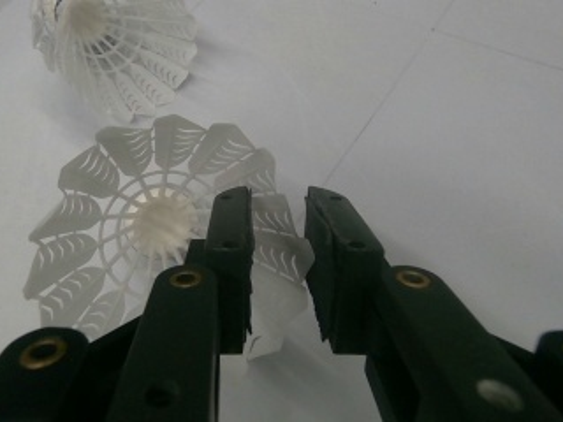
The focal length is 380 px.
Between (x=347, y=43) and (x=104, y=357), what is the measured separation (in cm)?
17.8

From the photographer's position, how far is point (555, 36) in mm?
183

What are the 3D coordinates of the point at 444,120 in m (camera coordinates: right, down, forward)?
(0.068, -0.038, 0.167)

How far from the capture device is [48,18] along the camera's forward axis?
15.9 centimetres

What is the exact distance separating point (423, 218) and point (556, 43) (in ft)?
0.357

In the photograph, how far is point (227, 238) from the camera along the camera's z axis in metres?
0.081

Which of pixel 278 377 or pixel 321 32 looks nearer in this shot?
pixel 278 377

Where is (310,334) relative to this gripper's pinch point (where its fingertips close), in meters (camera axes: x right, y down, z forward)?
(0.011, 0.034, 0.020)

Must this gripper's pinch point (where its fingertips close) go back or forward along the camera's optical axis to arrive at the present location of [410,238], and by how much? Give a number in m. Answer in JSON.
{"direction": "forward", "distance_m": 0.033}

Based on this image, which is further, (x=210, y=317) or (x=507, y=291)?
(x=507, y=291)

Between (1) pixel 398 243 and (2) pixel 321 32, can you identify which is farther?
(2) pixel 321 32

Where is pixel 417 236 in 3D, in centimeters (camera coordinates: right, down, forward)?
(5.0, 0.9, 14.6)

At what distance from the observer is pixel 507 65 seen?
0.583 feet

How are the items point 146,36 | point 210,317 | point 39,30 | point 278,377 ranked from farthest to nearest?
point 146,36
point 39,30
point 278,377
point 210,317

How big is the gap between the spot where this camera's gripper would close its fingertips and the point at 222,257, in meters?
0.038

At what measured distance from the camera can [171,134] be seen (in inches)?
5.76

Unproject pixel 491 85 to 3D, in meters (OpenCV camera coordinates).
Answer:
(0.090, -0.054, 0.173)

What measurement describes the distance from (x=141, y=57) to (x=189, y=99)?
3.7 cm

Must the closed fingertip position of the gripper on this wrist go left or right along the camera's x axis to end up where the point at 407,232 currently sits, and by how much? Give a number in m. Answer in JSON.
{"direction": "right", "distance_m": 0.048}

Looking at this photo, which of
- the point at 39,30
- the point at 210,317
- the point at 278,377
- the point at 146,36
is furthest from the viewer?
the point at 146,36

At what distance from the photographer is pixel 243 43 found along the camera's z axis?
196 millimetres

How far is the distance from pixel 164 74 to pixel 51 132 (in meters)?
0.063

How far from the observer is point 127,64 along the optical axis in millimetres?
190

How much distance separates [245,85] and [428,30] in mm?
92

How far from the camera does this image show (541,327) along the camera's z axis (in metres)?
0.131

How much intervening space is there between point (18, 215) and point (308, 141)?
134mm

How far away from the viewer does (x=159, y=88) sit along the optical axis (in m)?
0.187
